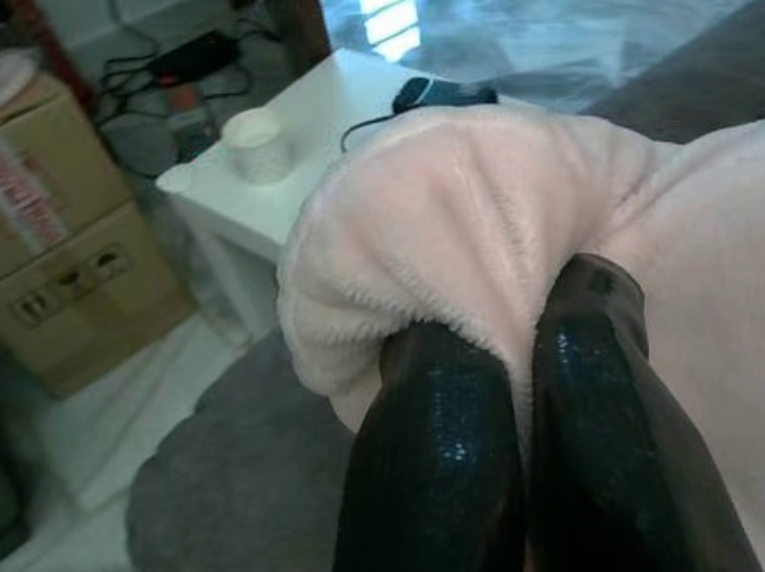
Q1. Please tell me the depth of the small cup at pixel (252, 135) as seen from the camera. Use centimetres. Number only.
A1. 70.3

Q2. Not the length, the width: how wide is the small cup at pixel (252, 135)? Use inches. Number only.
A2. 2.5

